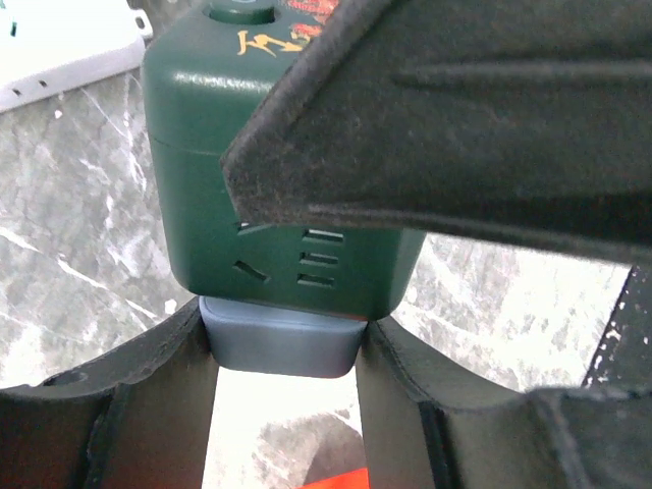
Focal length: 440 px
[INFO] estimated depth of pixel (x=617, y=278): 12.2 in.
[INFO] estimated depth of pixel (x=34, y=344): 8.7 in.
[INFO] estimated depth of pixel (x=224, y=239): 3.5 in.
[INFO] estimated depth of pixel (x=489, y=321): 11.2 in.
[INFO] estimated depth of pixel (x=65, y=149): 9.2 in.
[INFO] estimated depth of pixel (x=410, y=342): 3.9 in.
